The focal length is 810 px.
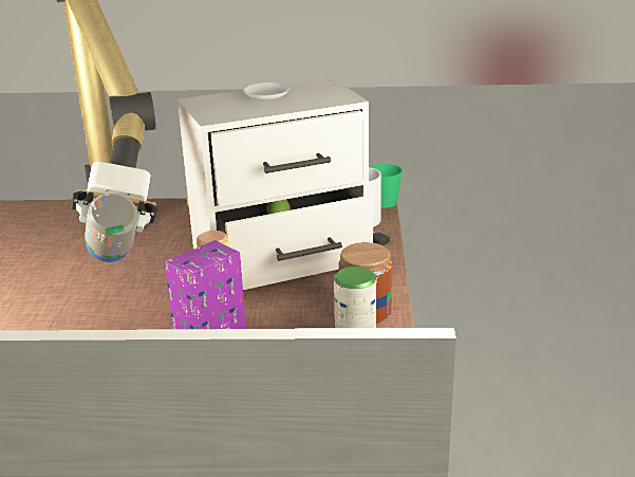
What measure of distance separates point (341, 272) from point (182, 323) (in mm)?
263

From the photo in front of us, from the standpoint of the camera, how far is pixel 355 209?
57.53 inches

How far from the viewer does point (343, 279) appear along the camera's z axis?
1.245 meters

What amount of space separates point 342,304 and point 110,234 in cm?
36.8

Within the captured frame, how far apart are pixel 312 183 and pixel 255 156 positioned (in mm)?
124

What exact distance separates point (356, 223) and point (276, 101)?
265 mm

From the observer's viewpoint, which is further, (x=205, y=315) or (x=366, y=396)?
(x=205, y=315)

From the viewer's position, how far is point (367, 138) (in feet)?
4.833

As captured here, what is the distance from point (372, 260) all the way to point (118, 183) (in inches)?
16.73

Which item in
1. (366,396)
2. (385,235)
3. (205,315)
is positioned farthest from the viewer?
(385,235)

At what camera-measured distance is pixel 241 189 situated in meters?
1.409

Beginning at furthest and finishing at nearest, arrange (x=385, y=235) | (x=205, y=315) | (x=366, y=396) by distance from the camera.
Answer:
1. (x=385, y=235)
2. (x=205, y=315)
3. (x=366, y=396)

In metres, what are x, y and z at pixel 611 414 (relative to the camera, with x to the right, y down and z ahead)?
(0.930, 0.555, 2.562)

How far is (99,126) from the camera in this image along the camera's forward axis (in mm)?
1575

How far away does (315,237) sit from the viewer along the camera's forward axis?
4.769ft

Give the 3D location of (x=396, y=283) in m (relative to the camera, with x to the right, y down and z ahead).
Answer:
(0.144, 0.083, 1.473)

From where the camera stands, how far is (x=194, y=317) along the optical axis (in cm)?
124.7

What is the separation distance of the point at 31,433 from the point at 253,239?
0.552 metres

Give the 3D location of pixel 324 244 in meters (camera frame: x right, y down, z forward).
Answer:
(0.013, 0.011, 1.468)

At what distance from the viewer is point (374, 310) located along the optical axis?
1268 millimetres

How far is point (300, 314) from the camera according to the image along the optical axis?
1.389 m

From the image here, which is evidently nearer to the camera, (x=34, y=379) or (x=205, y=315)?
(x=34, y=379)

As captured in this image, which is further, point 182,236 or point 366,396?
point 182,236
